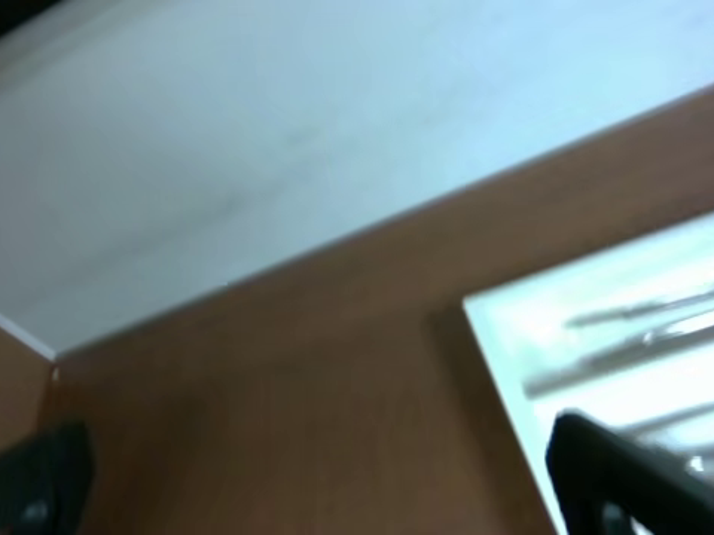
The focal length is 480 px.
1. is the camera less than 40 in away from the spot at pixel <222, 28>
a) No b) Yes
b) Yes
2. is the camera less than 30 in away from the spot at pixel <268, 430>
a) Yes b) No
a) Yes
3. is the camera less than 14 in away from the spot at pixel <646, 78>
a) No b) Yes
a) No
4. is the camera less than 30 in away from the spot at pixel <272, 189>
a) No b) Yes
b) Yes
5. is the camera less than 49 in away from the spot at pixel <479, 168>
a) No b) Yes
b) Yes
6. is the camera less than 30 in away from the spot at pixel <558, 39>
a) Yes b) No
a) Yes
